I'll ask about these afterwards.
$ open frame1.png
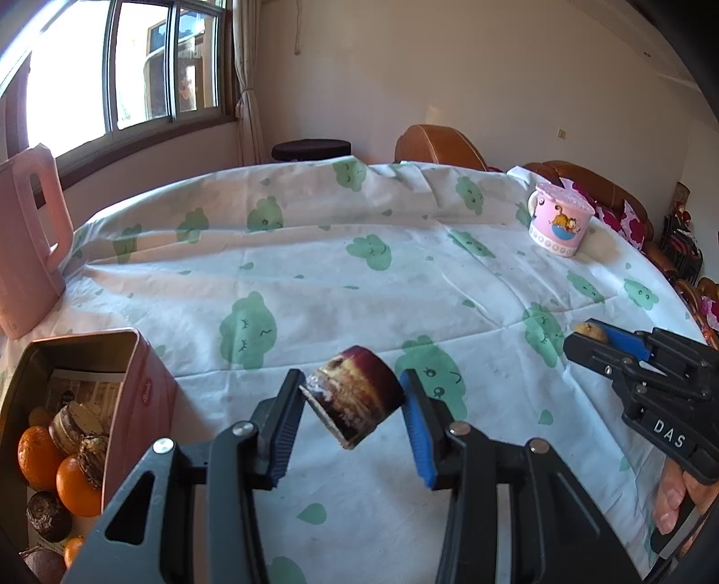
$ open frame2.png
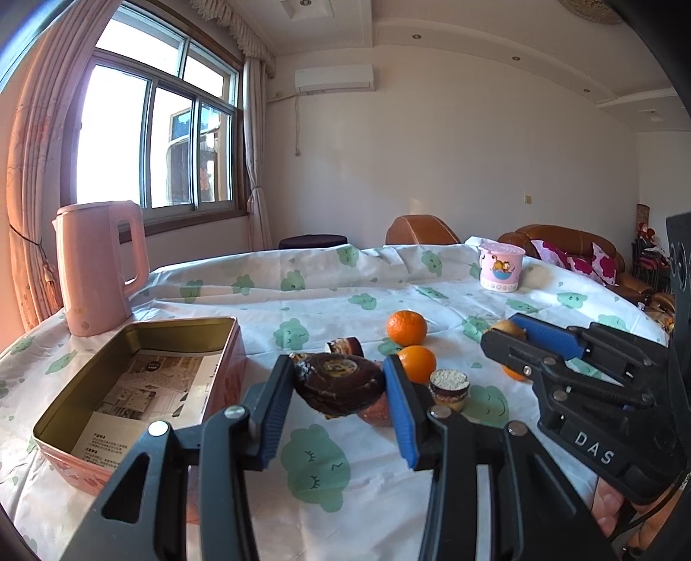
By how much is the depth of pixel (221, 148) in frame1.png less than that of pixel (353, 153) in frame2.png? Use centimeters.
71.3 cm.
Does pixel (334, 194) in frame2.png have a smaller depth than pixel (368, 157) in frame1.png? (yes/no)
No.
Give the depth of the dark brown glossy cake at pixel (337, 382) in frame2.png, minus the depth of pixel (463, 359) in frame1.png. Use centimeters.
-7.0 cm.
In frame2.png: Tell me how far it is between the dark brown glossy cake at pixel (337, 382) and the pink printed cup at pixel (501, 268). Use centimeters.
46.2 cm.
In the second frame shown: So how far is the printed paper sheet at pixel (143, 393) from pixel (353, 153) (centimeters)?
261.2 cm.
